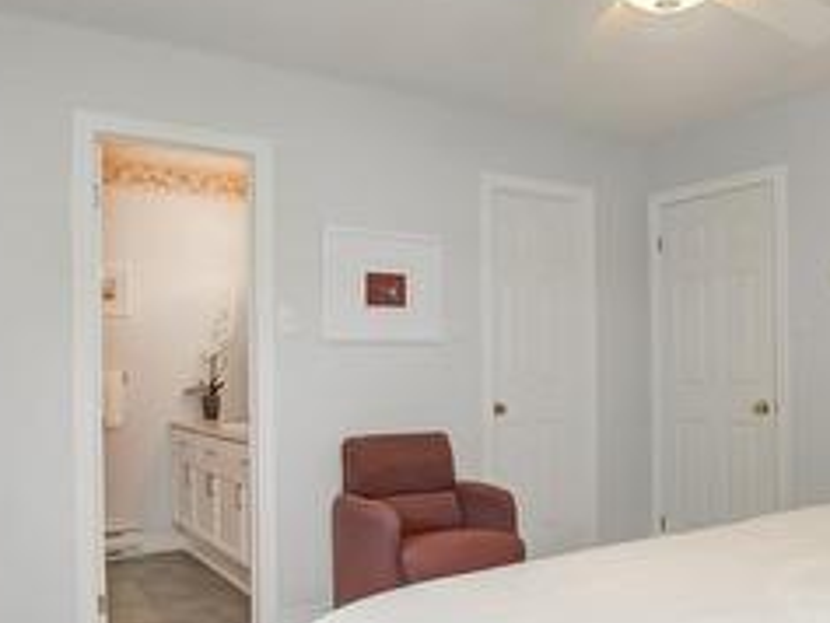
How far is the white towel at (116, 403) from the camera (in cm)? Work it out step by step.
Edges: (116, 368), (114, 429)
Actual size ≈ 40.1 cm
Apparent size = √((116 − 114)² + (429 − 368)²) = 61 px
Focal length ≈ 840 px
Depth = focal length × actual size / apparent size = 840 × 40.1 / 61 = 552.2 cm
